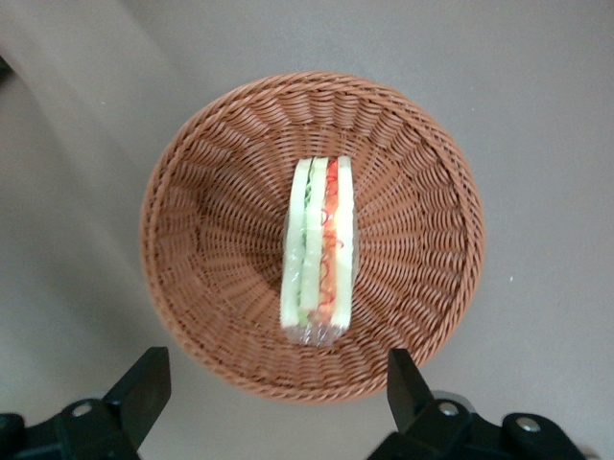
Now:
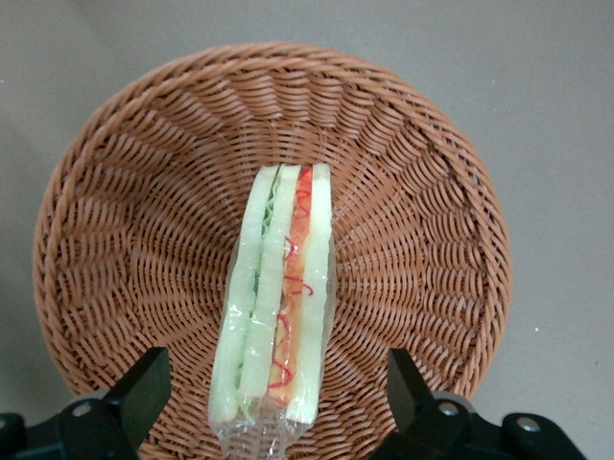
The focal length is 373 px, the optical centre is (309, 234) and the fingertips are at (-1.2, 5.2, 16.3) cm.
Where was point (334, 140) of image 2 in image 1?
[351, 137]
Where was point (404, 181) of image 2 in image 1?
[405, 166]
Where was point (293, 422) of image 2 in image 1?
[335, 326]
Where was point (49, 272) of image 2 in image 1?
[151, 240]
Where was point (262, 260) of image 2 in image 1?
[307, 224]
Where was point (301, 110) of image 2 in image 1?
[327, 117]
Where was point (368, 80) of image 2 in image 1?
[377, 95]
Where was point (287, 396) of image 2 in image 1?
[331, 309]
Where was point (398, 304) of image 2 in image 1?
[403, 260]
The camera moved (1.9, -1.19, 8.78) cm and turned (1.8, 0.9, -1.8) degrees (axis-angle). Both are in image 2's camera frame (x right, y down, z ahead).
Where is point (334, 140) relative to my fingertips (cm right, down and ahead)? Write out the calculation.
In image 1: (351, 137)
Lens distortion: small
Without the rotation = (351, 137) rotated by (-1.8, -0.9, 1.8) degrees = (348, 151)
Shift in x = 348 - 334 = 14 px
Pixels from centre = 348 - 309 = 39 px
Depth = (focal length * move right - pixels from centre * move ahead) / shift = (373 * 1.9 - 39 * 8.78) / 14 = (708.7 - 342.42) / 14 = 366.28 / 14 = 26.2 cm
Right of the camera = (x - centre x) * depth / focal length = (334 - 309) * 26.2 / 373 = 1.8 cm
Down from the camera = (y - centre y) * depth / focal length = (140 - 234) * 26.2 / 373 = -6.6 cm
Offset = (right, down, depth) - fingertips = (1.8, -6.6, 26.2) - (-1.2, 5.2, 16.3) = (3.0, -11.8, 9.9) cm
Would closing now pinch that exact spot? no
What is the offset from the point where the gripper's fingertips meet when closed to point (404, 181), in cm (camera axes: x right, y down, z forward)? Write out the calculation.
In image 1: (405, 166)
Lens distortion: small
Without the rotation = (405, 166) rotated by (-1.8, -0.9, 1.8) degrees = (400, 181)
Shift in x = 400 - 404 = -4 px, too small to triangulate
Depth by eye: about 25.6 cm
Right of the camera = (x - centre x) * depth / focal length = (404 - 309) * 25.6 / 373 = 6.5 cm
Down from the camera = (y - centre y) * depth / focal length = (181 - 234) * 25.6 / 373 = -3.6 cm
Offset = (right, down, depth) - fingertips = (6.5, -3.6, 25.6) - (-1.2, 5.2, 16.3) = (7.7, -8.8, 9.3) cm
Would closing now pinch that exact spot? no
